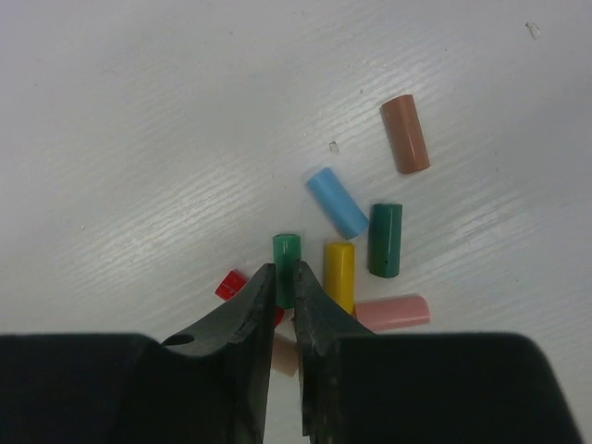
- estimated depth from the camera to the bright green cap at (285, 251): 6.1 inches
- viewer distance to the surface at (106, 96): 6.2 inches
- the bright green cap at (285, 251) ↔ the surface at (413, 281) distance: 2.3 inches
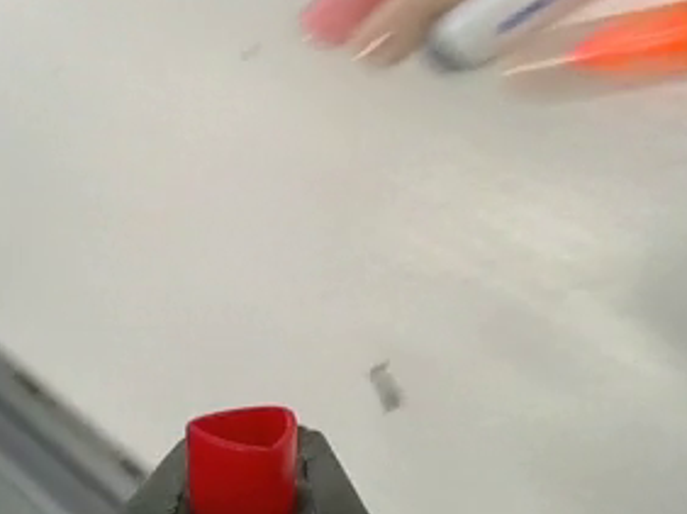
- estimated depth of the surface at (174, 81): 10.6 inches
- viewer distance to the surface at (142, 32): 10.8 inches
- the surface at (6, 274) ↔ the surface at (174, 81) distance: 4.3 inches
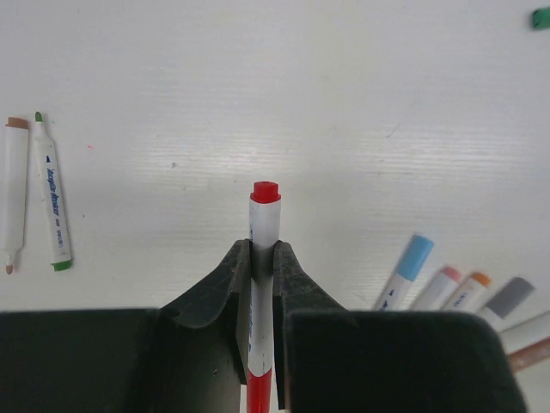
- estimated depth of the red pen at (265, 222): 5.4 inches
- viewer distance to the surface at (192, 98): 9.1 inches
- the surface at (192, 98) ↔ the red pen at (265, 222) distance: 5.3 inches
